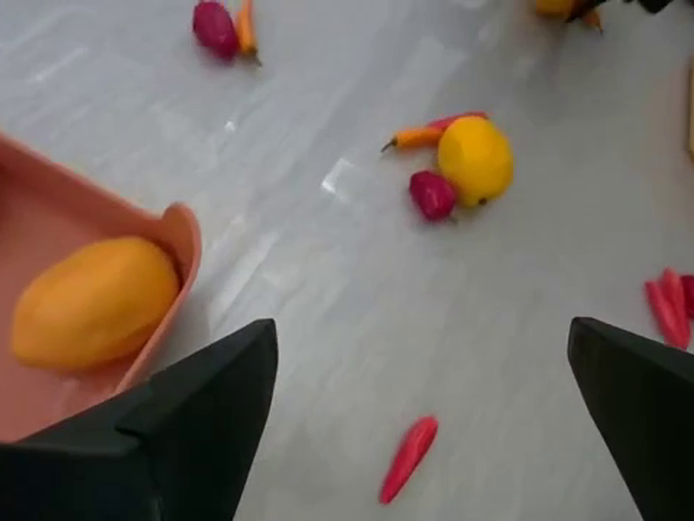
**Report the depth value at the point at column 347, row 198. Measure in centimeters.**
33.1 centimeters.

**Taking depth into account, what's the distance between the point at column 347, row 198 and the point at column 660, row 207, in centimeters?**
29.6 centimeters.

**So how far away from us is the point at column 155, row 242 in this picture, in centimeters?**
25.0 centimeters.

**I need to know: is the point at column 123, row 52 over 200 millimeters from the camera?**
Yep.

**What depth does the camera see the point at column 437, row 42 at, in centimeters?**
41.1 centimeters.

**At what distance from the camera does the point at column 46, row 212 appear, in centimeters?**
27.3 centimeters.

